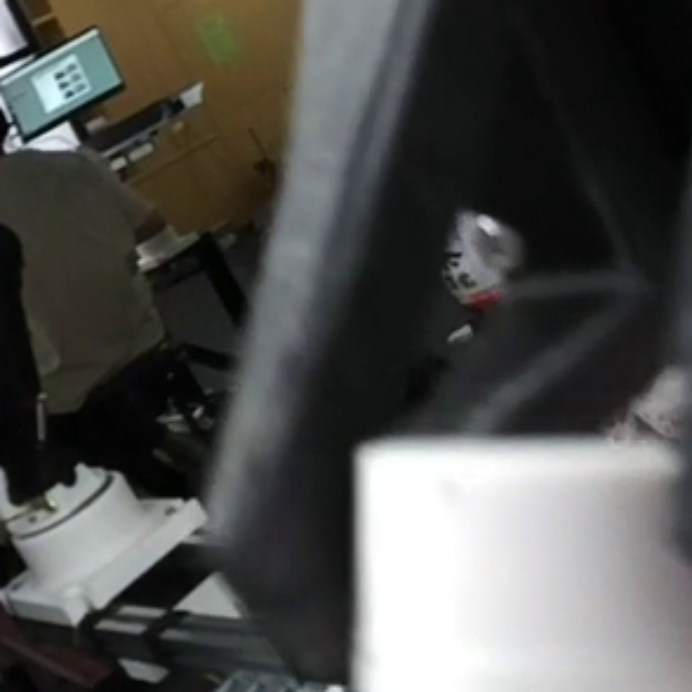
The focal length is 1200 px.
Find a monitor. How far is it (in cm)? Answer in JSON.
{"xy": [76, 74], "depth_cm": 354.1}
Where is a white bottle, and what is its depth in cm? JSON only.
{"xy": [542, 639], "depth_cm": 6.2}
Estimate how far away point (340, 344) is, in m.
0.08
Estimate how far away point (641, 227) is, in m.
0.13
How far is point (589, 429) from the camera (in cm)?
11.3
